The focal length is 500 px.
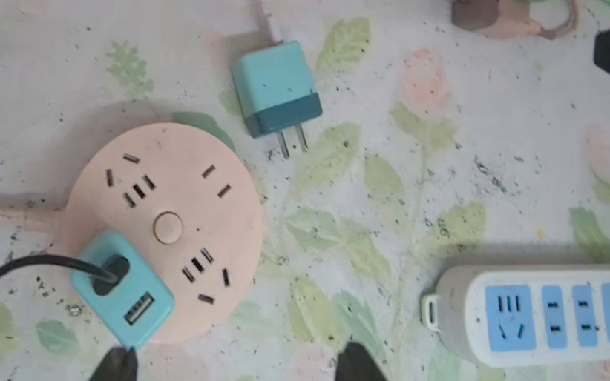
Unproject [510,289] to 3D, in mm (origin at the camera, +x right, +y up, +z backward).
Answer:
(119, -51, -332)

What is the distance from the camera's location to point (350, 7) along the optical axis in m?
0.334

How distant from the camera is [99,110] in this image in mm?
265

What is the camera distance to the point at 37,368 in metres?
0.250

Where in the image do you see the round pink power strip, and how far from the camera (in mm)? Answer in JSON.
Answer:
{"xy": [185, 196], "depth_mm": 255}

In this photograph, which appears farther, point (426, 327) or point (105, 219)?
point (426, 327)

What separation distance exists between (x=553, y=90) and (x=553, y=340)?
6.69 inches

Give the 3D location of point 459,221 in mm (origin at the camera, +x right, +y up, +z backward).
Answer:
(100, -15, -357)

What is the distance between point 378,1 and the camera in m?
0.343

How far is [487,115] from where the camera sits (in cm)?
37.4

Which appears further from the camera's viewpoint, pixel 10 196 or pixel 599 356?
pixel 599 356

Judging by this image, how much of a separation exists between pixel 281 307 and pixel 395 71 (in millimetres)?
163

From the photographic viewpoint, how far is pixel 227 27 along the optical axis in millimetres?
298

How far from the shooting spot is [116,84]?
26.9 centimetres

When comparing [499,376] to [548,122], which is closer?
[499,376]

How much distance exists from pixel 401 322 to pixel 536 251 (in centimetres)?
11.6

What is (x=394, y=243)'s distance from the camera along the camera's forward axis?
336 mm

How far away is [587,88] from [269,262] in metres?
0.289
